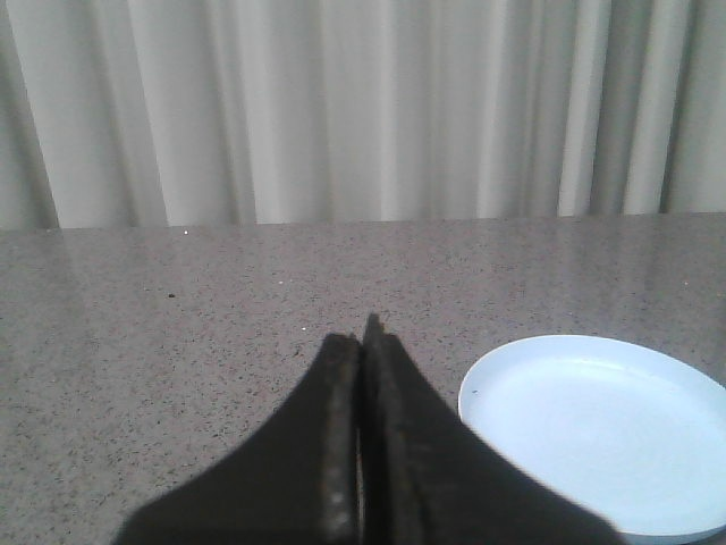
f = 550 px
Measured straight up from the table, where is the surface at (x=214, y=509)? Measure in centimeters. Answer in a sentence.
Its height is 22.2 centimetres.
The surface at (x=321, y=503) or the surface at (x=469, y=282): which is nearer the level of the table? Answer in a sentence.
The surface at (x=469, y=282) is lower.
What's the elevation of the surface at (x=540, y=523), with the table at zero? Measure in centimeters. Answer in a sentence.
Its height is 21.9 centimetres.
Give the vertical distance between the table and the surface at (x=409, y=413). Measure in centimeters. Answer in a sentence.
It's 21.3 centimetres up.
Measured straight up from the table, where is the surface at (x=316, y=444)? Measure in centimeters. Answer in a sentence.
Its height is 21.7 centimetres.
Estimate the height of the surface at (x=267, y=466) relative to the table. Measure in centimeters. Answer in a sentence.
It's 21.9 centimetres up.
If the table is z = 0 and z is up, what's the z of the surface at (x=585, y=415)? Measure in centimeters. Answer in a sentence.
Its height is 0.0 centimetres.
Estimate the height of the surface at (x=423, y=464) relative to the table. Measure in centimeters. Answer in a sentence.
It's 21.6 centimetres up.
